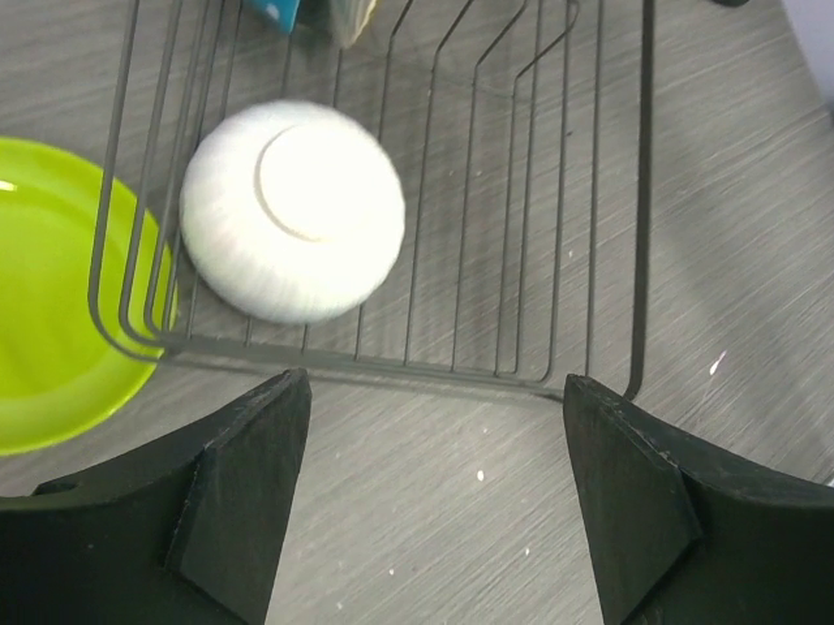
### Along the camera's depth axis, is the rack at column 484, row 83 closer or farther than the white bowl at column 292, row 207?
Farther.

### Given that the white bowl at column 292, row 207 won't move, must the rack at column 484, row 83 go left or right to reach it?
Left.

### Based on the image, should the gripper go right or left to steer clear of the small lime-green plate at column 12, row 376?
Right.

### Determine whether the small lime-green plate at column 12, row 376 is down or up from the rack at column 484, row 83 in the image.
Down.

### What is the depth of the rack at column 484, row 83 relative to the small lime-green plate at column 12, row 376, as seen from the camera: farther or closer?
Farther.

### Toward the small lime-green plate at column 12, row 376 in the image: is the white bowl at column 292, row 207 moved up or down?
Down.

